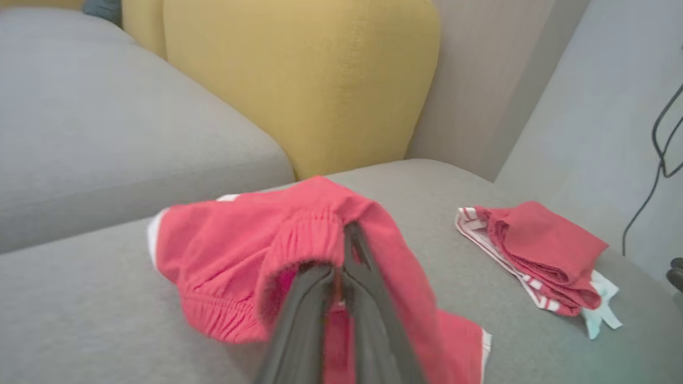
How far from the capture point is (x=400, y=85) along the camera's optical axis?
60.2 centimetres

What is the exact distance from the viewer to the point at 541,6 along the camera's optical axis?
20.82 inches

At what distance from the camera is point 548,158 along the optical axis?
0.778 metres

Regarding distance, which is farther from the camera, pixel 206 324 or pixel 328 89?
pixel 328 89

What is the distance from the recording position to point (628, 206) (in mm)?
668

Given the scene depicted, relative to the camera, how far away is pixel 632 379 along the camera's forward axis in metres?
0.239

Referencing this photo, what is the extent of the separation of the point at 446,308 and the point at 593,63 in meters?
0.788

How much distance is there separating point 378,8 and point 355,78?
0.391ft

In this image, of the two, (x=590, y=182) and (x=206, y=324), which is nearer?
(x=206, y=324)

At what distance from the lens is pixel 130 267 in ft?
0.735

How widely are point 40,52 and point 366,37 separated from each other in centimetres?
92.9

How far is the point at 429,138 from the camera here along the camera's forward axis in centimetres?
74.8

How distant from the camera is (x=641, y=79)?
61.7 centimetres

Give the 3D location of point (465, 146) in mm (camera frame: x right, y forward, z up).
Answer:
(302, 694, 111)

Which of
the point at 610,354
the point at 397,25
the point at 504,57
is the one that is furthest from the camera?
the point at 504,57

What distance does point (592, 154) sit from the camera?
27.80 inches

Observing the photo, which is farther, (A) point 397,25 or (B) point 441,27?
(B) point 441,27

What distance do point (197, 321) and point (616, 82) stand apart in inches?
36.96

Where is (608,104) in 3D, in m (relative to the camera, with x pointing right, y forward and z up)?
(0.640, 0.667, 0.212)

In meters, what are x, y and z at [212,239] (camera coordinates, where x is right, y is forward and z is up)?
(-0.071, 0.151, -0.026)

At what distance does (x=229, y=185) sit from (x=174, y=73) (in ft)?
1.984

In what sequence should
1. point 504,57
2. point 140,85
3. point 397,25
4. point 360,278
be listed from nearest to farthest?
point 360,278, point 397,25, point 504,57, point 140,85

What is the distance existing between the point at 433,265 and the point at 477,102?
50.1 cm
